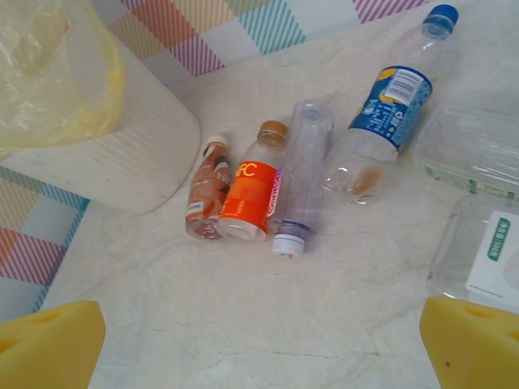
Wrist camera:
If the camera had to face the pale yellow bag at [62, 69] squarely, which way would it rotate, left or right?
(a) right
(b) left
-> b
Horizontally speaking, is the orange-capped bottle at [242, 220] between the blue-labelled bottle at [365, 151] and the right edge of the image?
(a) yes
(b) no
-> b
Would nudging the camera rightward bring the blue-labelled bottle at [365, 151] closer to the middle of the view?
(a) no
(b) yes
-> b
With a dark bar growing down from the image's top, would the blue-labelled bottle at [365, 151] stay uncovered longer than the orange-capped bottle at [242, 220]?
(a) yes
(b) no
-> b
